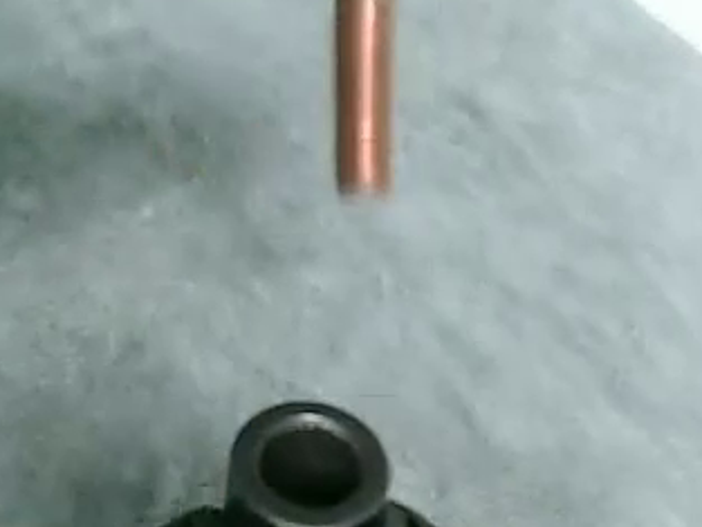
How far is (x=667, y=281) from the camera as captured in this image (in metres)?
0.324

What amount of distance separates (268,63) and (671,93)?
184 millimetres

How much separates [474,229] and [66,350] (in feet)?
0.448

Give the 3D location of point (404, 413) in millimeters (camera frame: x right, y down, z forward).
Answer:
(13, 36, 243)

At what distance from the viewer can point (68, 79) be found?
11.93 inches

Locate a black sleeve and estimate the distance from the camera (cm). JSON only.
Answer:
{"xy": [308, 472], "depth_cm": 12.6}

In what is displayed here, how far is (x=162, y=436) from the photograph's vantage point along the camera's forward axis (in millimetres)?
215

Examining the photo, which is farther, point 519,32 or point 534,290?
point 519,32

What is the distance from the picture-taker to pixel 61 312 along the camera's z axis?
233 mm

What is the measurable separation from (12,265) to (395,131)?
14.5 cm

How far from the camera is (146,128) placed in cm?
29.7

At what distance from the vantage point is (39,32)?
1.041 feet

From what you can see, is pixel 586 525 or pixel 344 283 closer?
pixel 586 525

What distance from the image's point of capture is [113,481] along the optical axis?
0.666 ft

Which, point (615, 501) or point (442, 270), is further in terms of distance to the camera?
point (442, 270)

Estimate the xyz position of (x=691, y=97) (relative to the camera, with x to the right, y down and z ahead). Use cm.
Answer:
(14.4, -7.0, 43.6)

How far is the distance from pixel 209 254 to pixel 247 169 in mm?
42

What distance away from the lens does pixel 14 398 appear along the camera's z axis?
21.1cm
